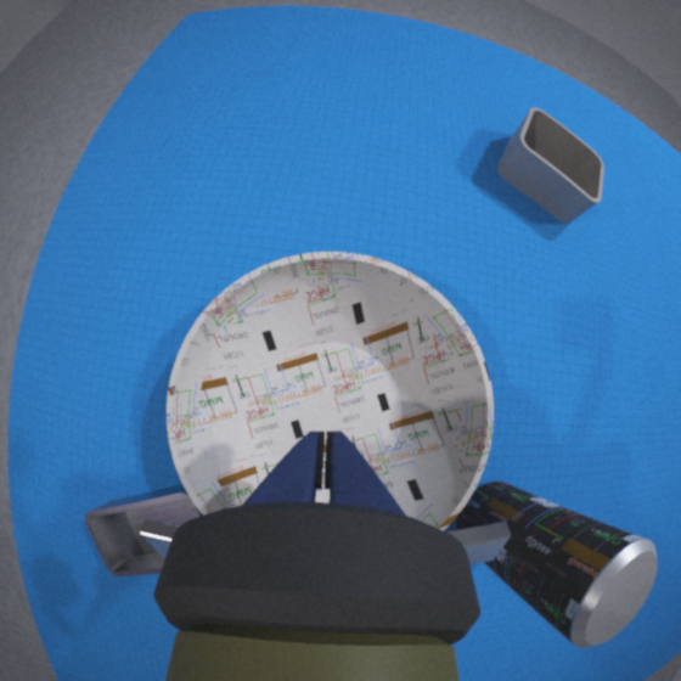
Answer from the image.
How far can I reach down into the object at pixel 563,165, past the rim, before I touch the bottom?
~0.040 meters
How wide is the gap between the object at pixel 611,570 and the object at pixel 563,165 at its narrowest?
~0.229 meters
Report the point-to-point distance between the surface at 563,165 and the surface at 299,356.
~0.318 meters
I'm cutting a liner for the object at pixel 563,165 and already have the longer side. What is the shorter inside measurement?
~0.069 meters
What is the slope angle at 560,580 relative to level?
~90 deg
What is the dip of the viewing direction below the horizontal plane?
~80 deg
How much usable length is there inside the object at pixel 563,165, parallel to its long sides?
~0.081 meters
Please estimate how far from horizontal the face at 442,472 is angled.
~45 deg
